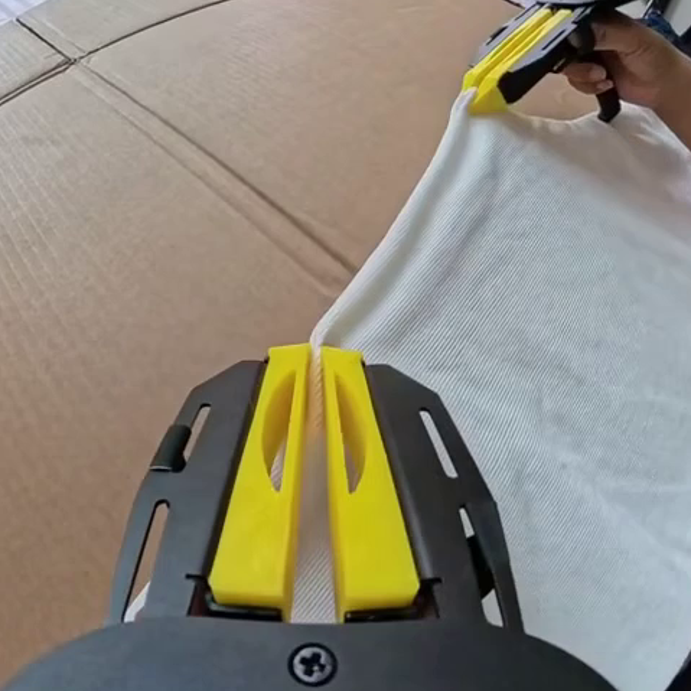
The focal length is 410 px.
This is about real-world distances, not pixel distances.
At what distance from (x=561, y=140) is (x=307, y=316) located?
1.116 feet

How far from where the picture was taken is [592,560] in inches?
8.41

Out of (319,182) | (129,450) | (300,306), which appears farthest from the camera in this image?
(319,182)

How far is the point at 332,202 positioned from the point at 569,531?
0.935 ft

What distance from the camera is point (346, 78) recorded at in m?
0.389

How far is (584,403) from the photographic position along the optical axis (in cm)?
25.8

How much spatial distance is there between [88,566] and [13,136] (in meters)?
0.411

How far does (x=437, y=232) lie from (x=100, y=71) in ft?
1.385

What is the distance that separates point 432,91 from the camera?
401mm

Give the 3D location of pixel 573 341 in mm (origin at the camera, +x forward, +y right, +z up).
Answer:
(275, 168, 4)

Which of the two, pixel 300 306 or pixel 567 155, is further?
pixel 567 155

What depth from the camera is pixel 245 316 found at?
0.255m

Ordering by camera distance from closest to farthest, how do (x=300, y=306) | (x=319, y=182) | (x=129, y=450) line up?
(x=129, y=450) < (x=300, y=306) < (x=319, y=182)

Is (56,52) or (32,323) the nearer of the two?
(32,323)

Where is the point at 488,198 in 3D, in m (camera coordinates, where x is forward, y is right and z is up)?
(0.308, 0.117, 0.118)

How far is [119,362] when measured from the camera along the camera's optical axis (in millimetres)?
229

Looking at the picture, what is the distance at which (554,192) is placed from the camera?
334 mm

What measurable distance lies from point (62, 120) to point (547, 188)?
0.476 metres

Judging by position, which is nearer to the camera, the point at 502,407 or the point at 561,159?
the point at 502,407

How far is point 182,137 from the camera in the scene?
317mm

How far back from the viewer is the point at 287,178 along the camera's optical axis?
31.1 cm

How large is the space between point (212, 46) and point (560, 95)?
43.3 centimetres

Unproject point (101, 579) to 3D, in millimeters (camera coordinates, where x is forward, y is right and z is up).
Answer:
(174, -131, -129)
